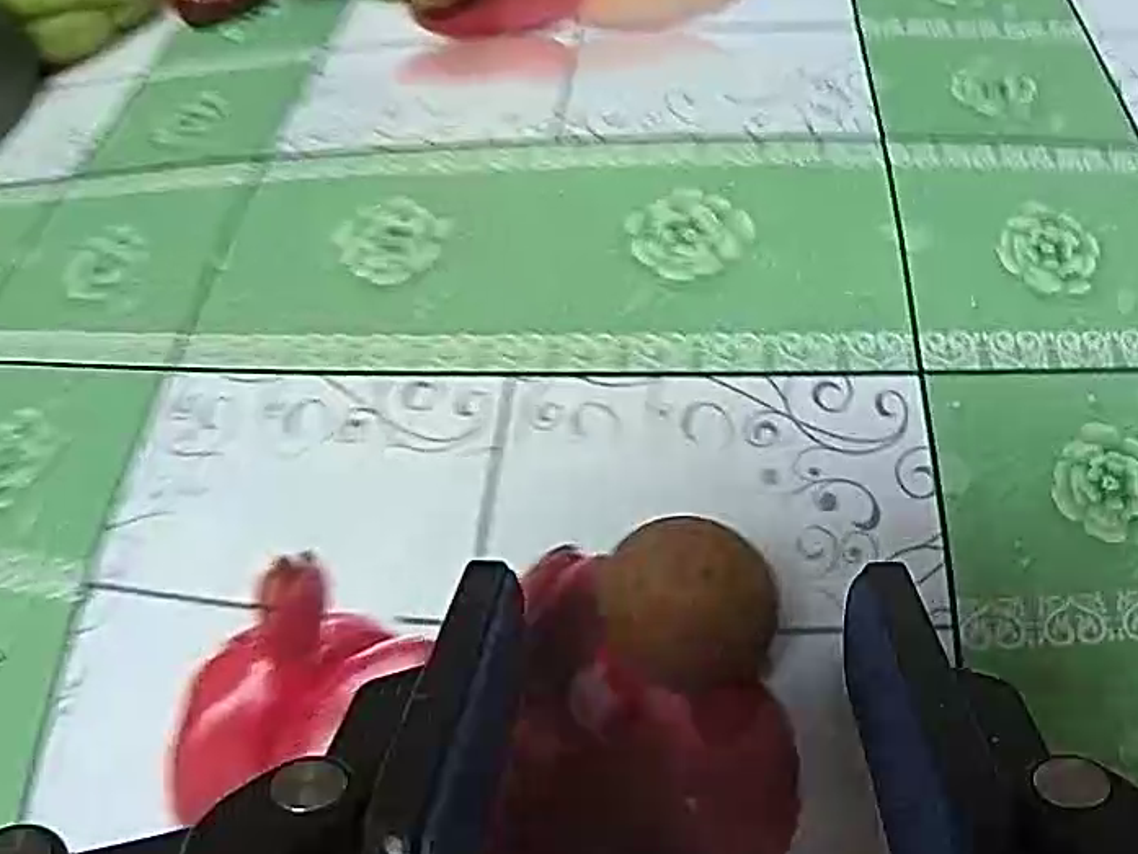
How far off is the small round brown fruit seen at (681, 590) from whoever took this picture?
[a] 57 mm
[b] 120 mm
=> b
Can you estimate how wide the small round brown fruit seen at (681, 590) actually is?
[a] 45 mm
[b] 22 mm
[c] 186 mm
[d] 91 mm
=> b
